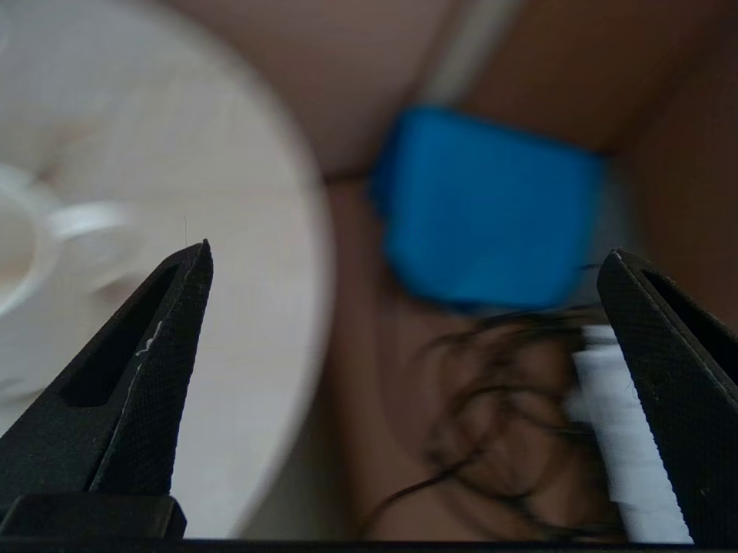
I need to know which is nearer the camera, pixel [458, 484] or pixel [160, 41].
Pixel [160, 41].

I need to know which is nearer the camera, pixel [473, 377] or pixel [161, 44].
Pixel [161, 44].

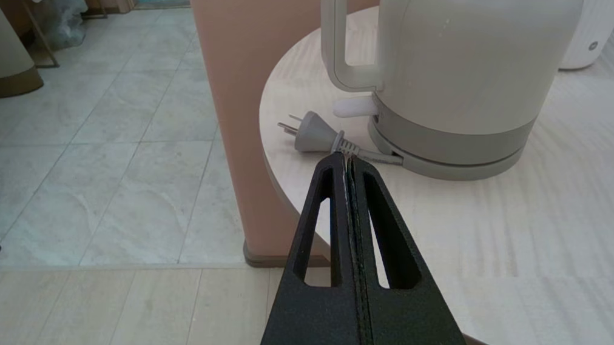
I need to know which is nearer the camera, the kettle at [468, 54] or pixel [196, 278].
The kettle at [468, 54].

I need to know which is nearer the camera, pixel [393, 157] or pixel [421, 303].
Pixel [421, 303].

